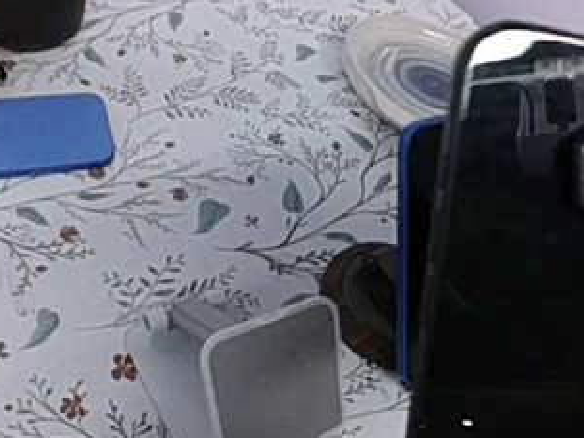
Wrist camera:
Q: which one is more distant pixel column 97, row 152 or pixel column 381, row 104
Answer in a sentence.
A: Seen from the camera, of pixel column 97, row 152 and pixel column 381, row 104 the further one is pixel column 381, row 104.
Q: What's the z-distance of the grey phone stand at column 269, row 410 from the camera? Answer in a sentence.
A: From where the picture was taken, the grey phone stand at column 269, row 410 is about 26.1 cm away.
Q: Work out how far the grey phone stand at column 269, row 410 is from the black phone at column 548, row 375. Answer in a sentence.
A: The actual distance between the grey phone stand at column 269, row 410 and the black phone at column 548, row 375 is close to 14.7 cm.
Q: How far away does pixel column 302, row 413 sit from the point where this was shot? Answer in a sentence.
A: The distance from the camera to pixel column 302, row 413 is 27.3 cm.
